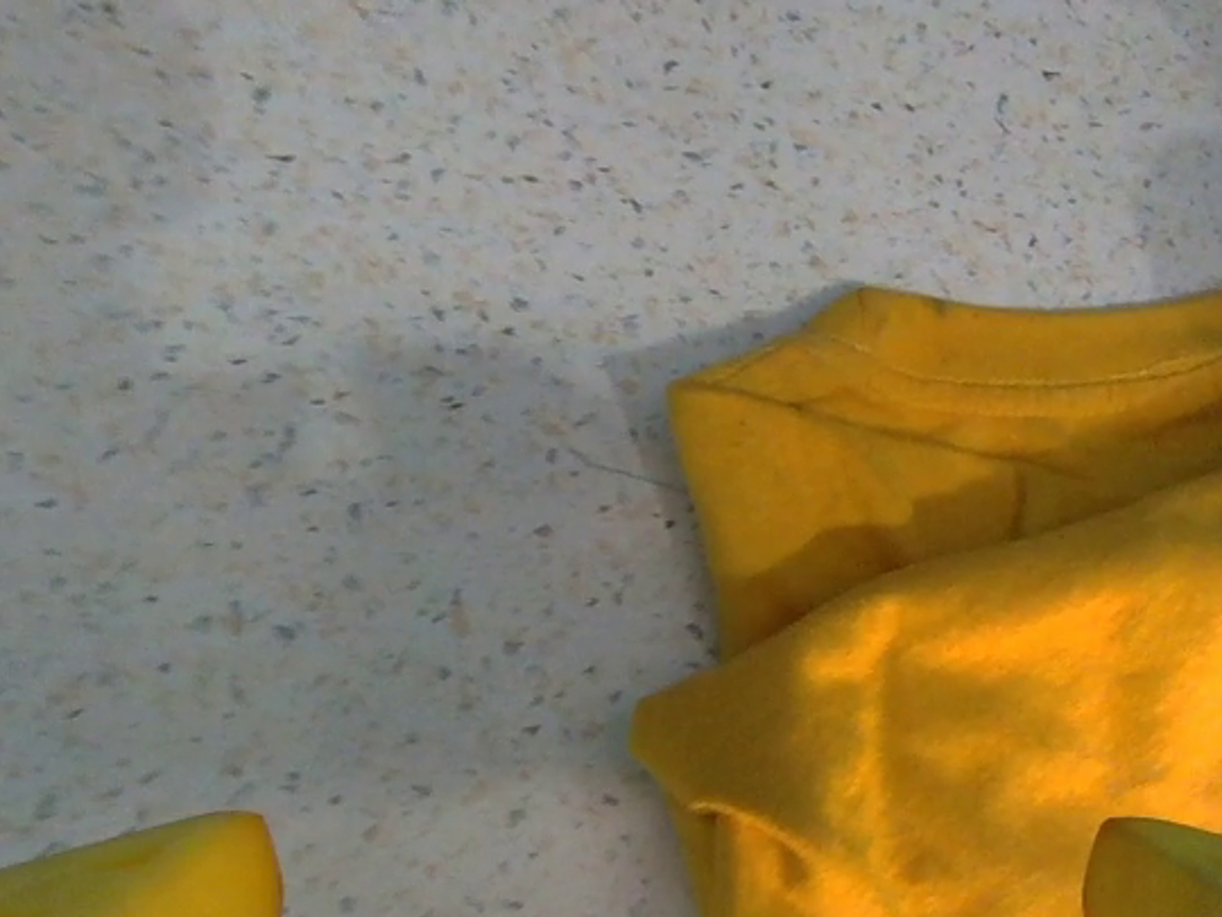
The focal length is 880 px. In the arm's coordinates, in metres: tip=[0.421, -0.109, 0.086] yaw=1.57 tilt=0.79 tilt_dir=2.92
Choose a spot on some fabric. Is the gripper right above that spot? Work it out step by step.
Fabric: pixel (1051, 567)
Spot straight below the gripper: (596, 839)
Offset right in the image ≈ 0.077 m
Offset up in the image ≈ 0.047 m
Image right, in the arm's axes = (cos(yaw), sin(yaw)) = (cos(1.57), sin(1.57)) = (0.001, 1.000)
Image up, in the arm's axes = (-sin(yaw), cos(yaw)) = (-1.000, 0.001)
Move = offset right * image right + offset up * image up = 0.077 * (0.001, 1.000) + 0.047 * (-1.000, 0.001) = (-0.047, 0.077) m
New position = tip + move = (0.421, -0.109) + (-0.047, 0.077) = (0.374, -0.032) m
Distance to move = sqrt((-0.047)^2 + 0.077^2) = 0.090 m
Lined up (within 0.02 m)? 0.090 >= 0.02, so no
